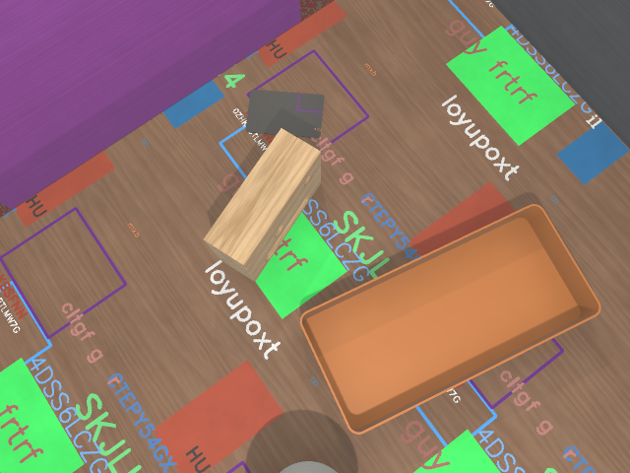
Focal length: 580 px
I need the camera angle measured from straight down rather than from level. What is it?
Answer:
14 deg
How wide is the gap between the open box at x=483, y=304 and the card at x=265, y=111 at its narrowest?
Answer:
177 millimeters
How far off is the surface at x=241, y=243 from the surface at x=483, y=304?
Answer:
262 millimeters
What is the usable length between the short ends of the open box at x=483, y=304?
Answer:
268 millimeters
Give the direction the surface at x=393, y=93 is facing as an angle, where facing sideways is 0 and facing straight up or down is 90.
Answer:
90 deg
